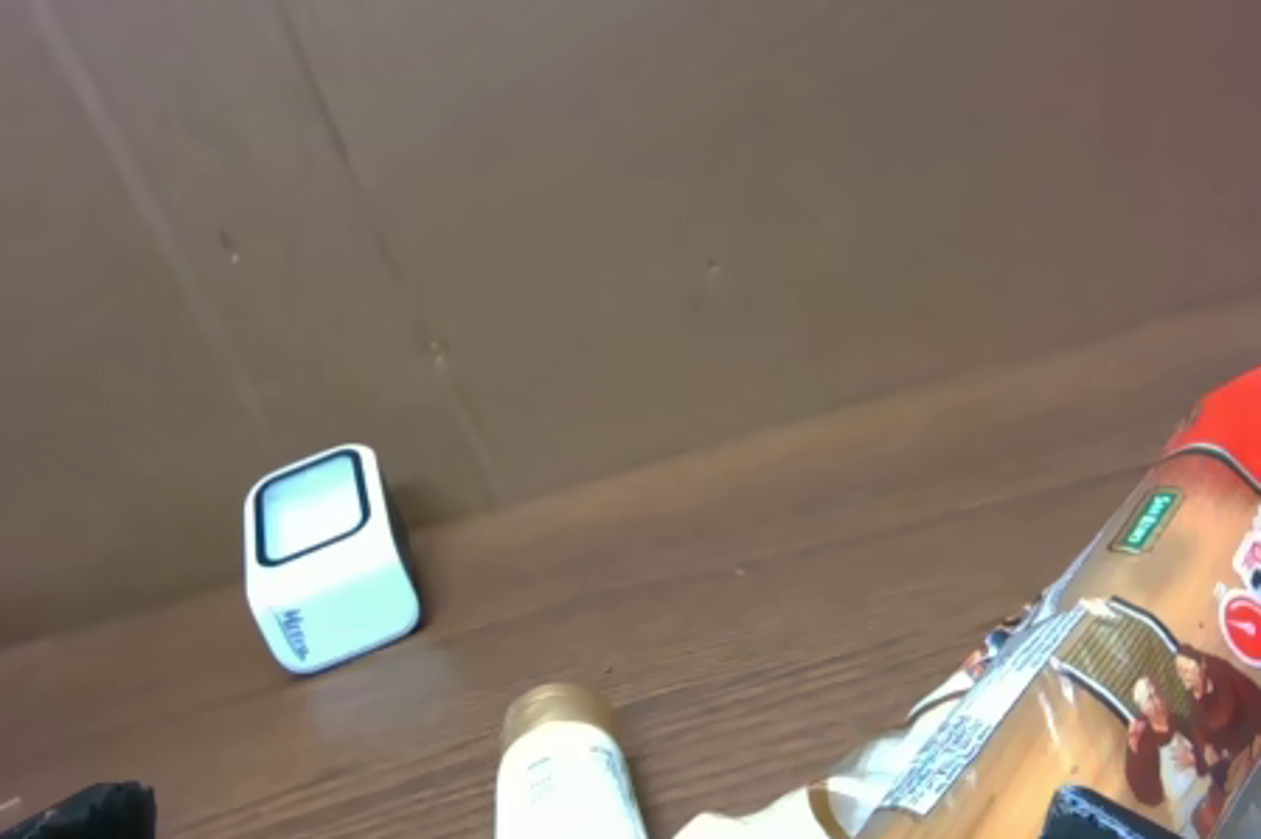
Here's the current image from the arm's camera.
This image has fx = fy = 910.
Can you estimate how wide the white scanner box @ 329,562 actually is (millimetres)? About 94mm.
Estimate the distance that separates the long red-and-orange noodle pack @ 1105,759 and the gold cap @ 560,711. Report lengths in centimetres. About 19.0cm.
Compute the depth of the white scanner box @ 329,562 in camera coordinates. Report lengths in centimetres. About 52.4cm.
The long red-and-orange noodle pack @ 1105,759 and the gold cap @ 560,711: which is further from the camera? The gold cap.
